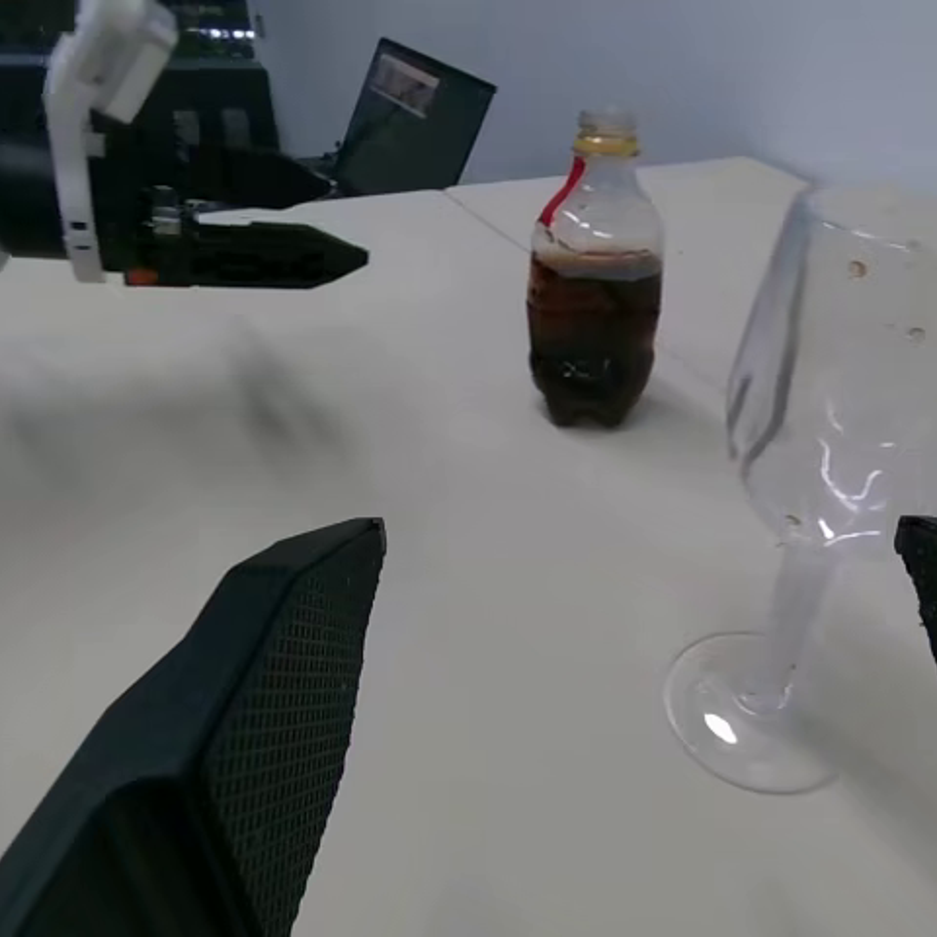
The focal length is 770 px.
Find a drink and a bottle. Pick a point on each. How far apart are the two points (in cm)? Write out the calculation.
Drink: at (594, 303), depth ≈ 36.8 cm
Bottle: at (598, 244), depth ≈ 35.6 cm
Gap across the image ≈ 2.5 cm
Depth gap = 36.8 - 35.6 = 1.2 cm
Distance = √(gap across the image² + depth gap²) = √(2.5² + 1.2²) = 2.8 cm
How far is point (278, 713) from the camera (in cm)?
6.7
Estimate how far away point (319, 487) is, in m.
0.35
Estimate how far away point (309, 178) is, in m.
0.38
